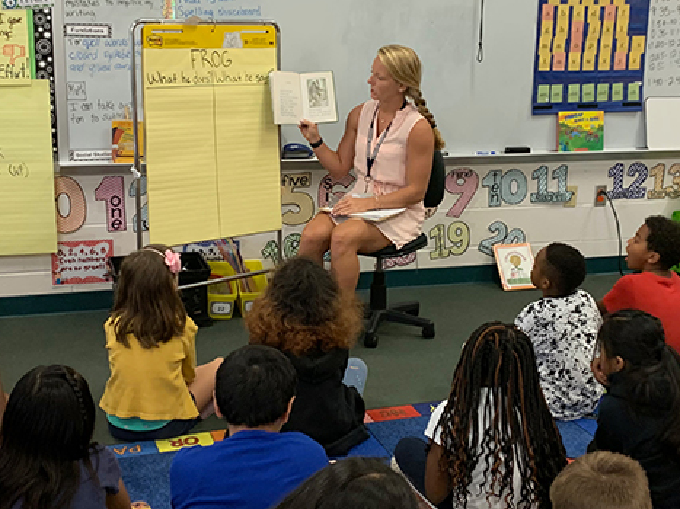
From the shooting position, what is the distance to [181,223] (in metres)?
4.20

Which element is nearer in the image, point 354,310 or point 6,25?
point 354,310

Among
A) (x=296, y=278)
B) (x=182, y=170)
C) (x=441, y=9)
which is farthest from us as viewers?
(x=441, y=9)

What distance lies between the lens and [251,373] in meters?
2.11

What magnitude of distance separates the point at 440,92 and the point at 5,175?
7.33ft

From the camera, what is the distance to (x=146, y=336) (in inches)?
124

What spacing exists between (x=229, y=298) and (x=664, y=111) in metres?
2.73

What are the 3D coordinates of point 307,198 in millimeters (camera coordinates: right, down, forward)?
(-168, -296, 5177)

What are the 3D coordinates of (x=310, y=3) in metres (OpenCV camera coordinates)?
(-0.14, -1.25, 4.90)

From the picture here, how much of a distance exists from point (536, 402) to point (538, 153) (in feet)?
11.1

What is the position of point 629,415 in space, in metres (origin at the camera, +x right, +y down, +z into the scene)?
(0.74, 0.41, 2.47)

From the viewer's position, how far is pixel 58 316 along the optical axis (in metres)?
4.89

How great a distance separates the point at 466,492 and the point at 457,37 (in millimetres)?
3398

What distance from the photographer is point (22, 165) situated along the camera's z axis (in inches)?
184

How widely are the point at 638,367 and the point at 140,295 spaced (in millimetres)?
1560

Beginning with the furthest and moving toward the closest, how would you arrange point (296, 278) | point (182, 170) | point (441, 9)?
1. point (441, 9)
2. point (182, 170)
3. point (296, 278)

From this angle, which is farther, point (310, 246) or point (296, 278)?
point (310, 246)

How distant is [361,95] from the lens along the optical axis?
16.6 feet

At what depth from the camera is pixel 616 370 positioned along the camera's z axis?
8.58 feet

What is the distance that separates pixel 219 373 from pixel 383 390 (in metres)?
1.84

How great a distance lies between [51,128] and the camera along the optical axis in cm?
467

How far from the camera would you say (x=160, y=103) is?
405cm

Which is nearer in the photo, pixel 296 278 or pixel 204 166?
pixel 296 278
